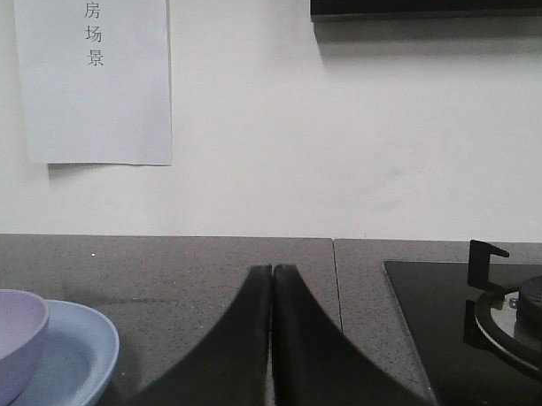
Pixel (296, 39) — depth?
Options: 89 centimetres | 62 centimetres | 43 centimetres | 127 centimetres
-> 62 centimetres
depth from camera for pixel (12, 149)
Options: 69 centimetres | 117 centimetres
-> 69 centimetres
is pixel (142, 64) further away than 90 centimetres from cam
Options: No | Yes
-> No
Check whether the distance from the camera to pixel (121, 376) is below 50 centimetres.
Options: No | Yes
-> Yes
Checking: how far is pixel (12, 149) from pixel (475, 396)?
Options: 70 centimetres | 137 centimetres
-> 70 centimetres
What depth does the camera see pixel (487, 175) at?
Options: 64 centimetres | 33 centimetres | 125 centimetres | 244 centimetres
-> 64 centimetres
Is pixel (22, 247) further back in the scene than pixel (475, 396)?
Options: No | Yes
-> Yes
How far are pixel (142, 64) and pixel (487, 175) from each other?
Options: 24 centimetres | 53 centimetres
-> 53 centimetres
